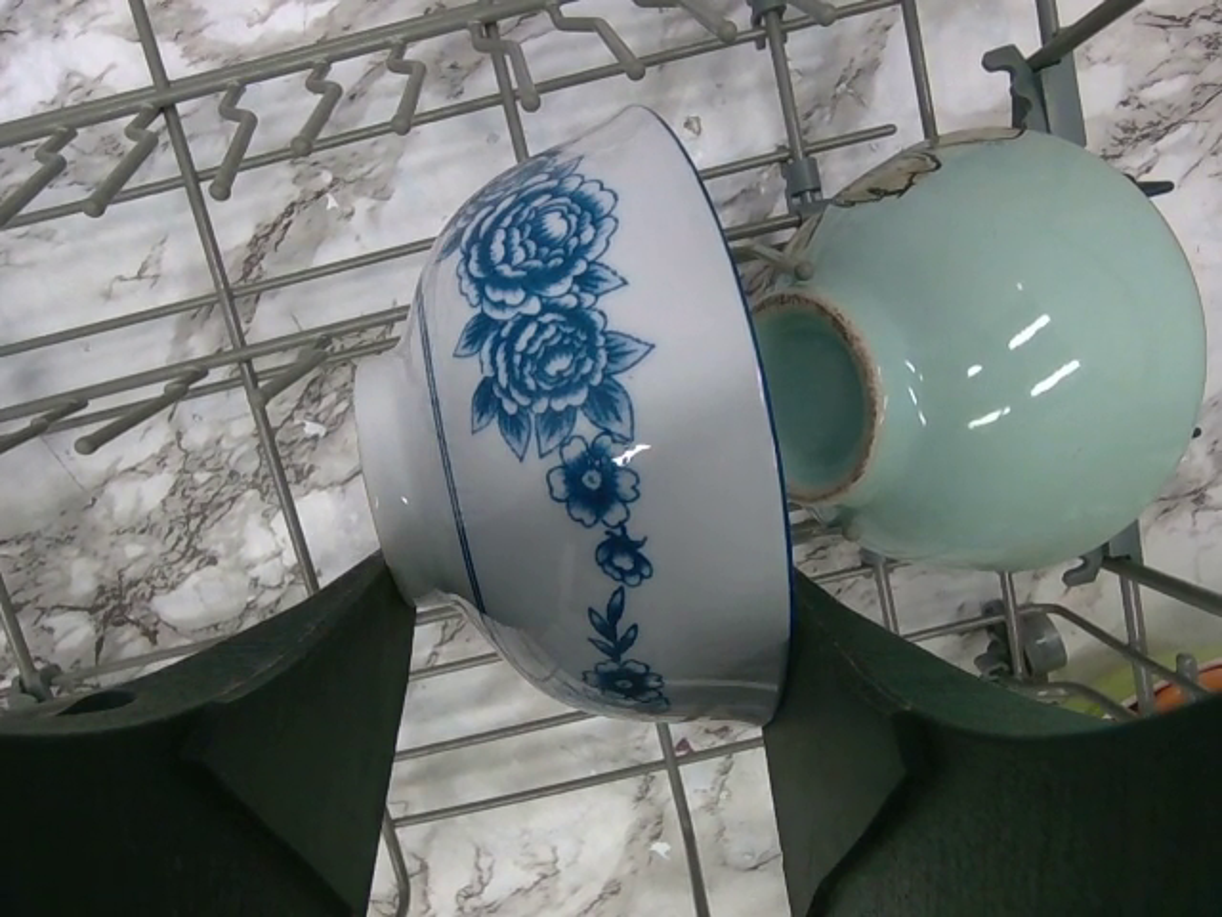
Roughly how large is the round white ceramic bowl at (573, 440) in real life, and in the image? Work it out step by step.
Actual span ≈ 8.5 cm
Opposite edges: (506, 171), (628, 718)
Span in pixels = √((628 − 506)² + (718 − 171)²) = 560 px
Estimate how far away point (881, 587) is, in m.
0.298
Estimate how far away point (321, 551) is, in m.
0.298
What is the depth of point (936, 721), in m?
0.063
